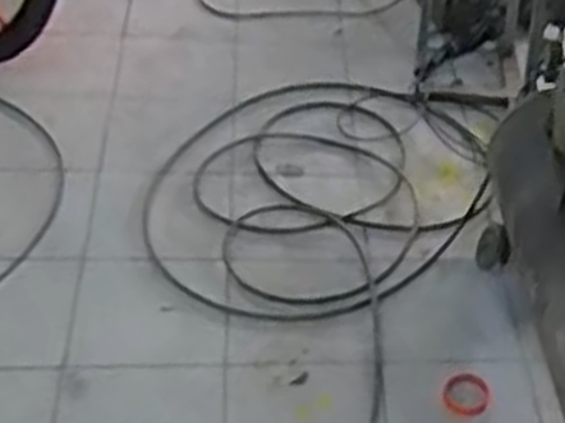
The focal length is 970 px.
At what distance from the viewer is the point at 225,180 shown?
2233 millimetres

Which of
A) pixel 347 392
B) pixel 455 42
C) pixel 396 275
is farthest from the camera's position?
pixel 455 42

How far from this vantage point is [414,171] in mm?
2260

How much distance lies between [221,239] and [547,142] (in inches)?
29.20

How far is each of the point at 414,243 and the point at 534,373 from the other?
433mm

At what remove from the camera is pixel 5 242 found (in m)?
2.16

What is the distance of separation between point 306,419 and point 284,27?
4.321ft

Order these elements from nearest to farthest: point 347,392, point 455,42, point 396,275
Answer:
point 347,392 → point 396,275 → point 455,42

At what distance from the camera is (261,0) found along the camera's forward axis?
2822 mm

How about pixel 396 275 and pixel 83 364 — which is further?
pixel 396 275

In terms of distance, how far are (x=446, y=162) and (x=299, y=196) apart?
350 millimetres

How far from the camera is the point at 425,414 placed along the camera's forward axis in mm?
1776

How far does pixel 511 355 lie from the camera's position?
72.51 inches

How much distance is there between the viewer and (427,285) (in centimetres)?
201.0

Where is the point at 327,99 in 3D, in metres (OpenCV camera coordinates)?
(0.117, -0.277, 2.470)

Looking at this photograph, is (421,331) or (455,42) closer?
(421,331)

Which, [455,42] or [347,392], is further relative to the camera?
[455,42]

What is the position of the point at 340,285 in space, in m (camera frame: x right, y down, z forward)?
(0.120, 0.153, 2.023)

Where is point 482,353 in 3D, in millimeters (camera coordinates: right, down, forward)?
(391, 277, 1866)

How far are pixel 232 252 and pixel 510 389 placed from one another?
25.97 inches

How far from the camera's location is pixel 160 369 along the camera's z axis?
1837 mm

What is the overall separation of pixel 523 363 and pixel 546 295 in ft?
0.83

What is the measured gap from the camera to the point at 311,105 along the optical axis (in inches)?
96.31
